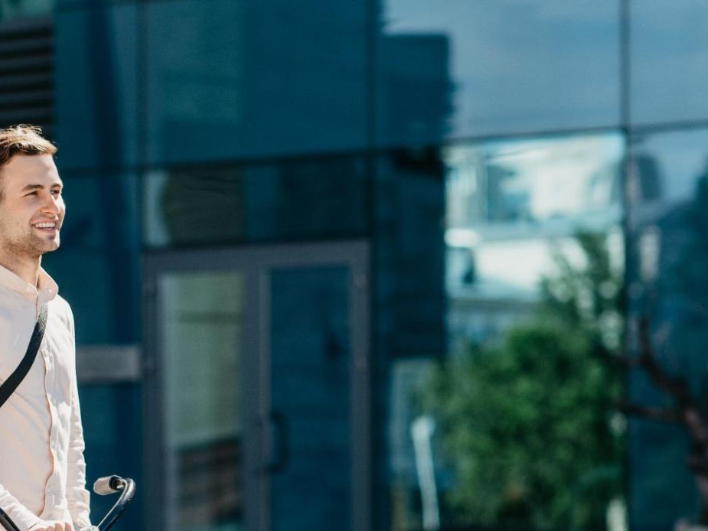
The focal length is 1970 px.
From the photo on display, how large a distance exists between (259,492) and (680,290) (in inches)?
151

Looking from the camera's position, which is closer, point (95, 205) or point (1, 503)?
point (1, 503)

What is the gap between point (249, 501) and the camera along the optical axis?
16391 millimetres

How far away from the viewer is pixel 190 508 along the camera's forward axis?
16.7 meters

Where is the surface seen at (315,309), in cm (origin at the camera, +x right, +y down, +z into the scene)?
(-32, 37, 1637)

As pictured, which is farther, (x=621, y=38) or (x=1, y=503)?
(x=621, y=38)

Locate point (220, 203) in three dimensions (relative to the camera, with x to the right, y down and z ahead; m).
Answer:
(-1.14, -0.53, 16.85)

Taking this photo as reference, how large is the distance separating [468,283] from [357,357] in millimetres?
1089

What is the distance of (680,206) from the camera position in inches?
605

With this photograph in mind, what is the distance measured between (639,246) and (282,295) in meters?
3.02

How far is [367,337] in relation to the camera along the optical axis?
53.1 feet

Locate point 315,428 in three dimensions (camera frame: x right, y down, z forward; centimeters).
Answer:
(-31, 135, 1623)

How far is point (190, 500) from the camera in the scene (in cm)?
1668

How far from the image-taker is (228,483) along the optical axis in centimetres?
1654

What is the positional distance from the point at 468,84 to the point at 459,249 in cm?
133

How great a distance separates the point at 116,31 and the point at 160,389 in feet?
10.4

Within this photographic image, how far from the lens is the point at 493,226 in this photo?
16.0 meters

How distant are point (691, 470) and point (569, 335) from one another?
1777 millimetres

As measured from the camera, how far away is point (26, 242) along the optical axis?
4605 millimetres

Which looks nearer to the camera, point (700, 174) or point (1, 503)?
point (1, 503)

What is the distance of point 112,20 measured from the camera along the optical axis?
17364mm
